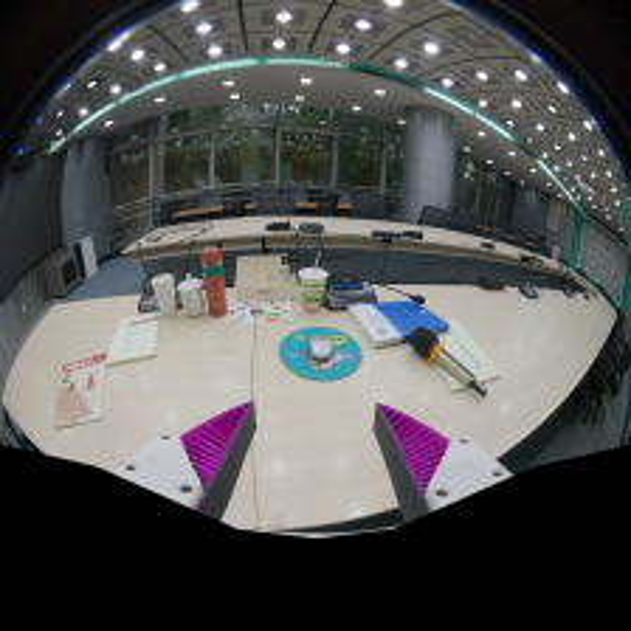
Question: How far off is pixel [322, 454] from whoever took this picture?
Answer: 0.39 metres.

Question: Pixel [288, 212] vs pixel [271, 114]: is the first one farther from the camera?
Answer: No.

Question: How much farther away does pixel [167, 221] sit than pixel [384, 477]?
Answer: 3.33 metres.

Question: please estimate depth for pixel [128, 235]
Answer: 4.05 metres.

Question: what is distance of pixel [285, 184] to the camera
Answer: 4.85 metres.

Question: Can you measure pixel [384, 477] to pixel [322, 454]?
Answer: 0.12 metres.

